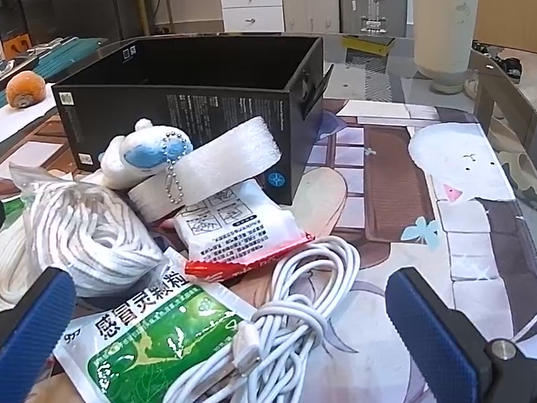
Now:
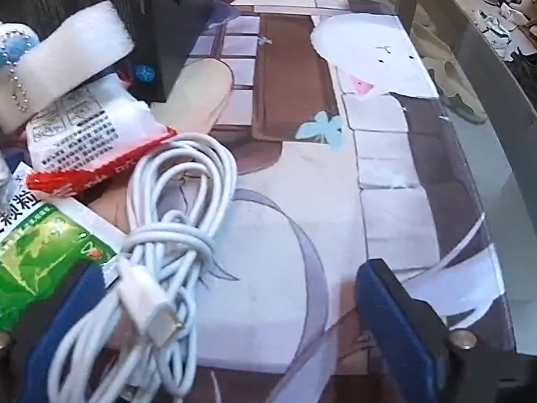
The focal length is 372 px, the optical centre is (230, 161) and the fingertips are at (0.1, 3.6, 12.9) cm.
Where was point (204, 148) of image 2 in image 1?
[336, 248]
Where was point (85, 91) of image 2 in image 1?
[231, 193]
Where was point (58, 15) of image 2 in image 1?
[203, 122]
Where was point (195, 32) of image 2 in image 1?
[311, 142]
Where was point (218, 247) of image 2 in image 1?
[339, 326]
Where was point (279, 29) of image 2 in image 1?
[381, 140]
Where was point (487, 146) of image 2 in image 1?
out of view
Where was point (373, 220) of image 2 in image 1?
[462, 306]
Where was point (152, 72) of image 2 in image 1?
[283, 179]
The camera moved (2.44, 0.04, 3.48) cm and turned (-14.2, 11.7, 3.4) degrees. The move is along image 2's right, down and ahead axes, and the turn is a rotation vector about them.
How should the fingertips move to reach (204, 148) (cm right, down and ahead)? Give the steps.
Match in image 1: (336, 248)
Lens distortion: too large to triangulate
Depth by eye ≈ 14.5 cm
Right of the camera = (x - centre x) * depth / focal length = (204 - 230) * 14.5 / 372 = -1.0 cm
Down from the camera = (y - centre y) * depth / focal length = (148 - 161) * 14.5 / 372 = -0.5 cm
From the fingertips = (right, down, depth) - fingertips = (-1.0, -0.5, 14.5) - (0.1, 3.6, 12.9) = (-1.1, -4.1, 1.6) cm
Between the fingers? no
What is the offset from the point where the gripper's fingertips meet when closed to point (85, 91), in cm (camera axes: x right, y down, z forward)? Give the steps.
Match in image 1: (231, 193)
Lens distortion: too large to triangulate
Depth by eye ≈ 14.9 cm
Right of the camera ≈ -6.2 cm
Down from the camera ≈ -3.0 cm
From the fingertips = (right, down, depth) - fingertips = (-6.2, -3.0, 14.9) - (0.1, 3.6, 12.9) = (-6.3, -6.6, 2.0) cm
Between the fingers? no
